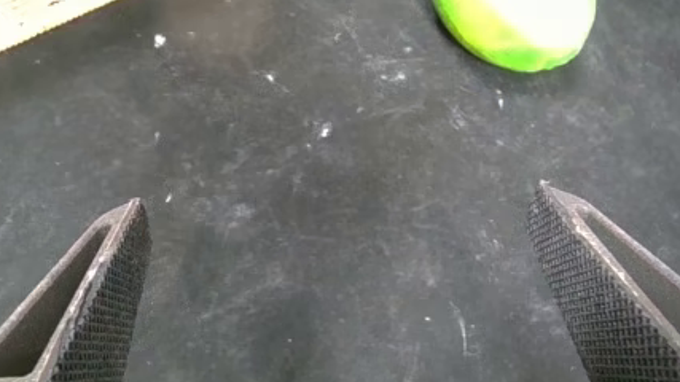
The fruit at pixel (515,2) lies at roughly 245 mm from the camera.
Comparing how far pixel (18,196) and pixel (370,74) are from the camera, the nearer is pixel (18,196).
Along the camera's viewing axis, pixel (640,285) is 92 mm out.
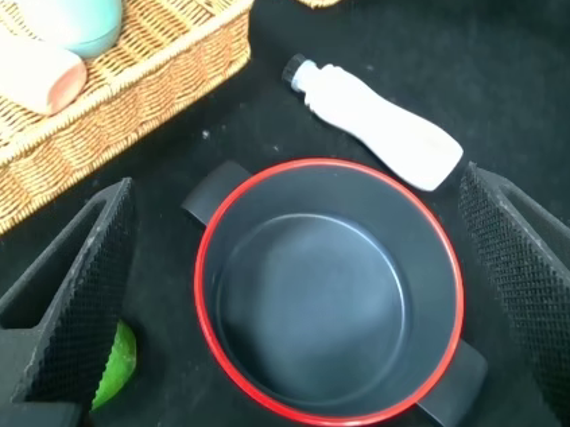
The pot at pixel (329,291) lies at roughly 303 mm from the camera.
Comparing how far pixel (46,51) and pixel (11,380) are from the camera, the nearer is pixel (11,380).
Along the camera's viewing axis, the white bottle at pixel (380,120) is 326 mm out.
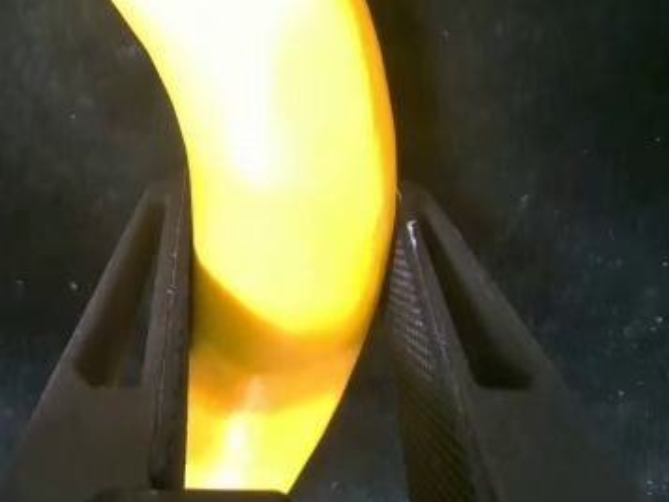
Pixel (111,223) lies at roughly 118 mm from the camera.
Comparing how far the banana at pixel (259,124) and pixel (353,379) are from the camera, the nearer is the banana at pixel (259,124).
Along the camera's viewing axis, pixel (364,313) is 109 mm out.
